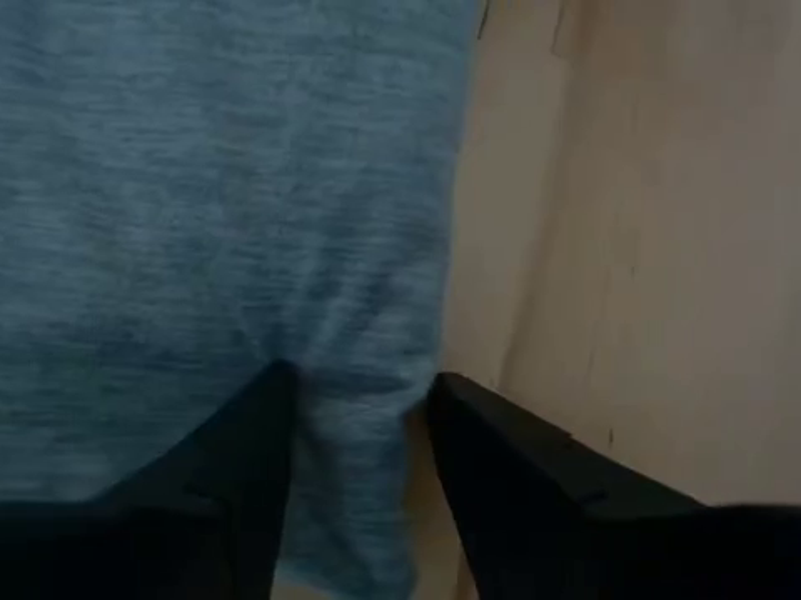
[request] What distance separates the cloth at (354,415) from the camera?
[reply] 10.2 centimeters.
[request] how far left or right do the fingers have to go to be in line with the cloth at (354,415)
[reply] Left by 0.4 centimeters.
